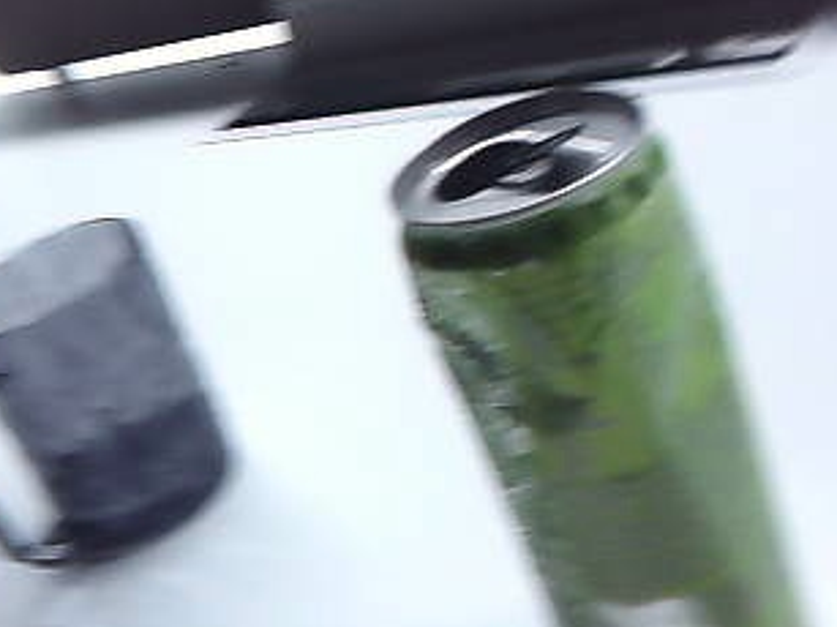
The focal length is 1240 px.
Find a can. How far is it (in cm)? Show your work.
Location: (557, 268)
Endpoints: (498, 467), (737, 382)
Apparent size = √((737 - 498)² + (467 - 382)²) = 254 px
True size ≈ 5.3 cm
Depth = focal length × true size / apparent size = 1240 × 5.3 / 254 = 25.9 cm
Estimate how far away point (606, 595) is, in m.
0.270
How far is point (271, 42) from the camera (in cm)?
94.6
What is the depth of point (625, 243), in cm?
23.8
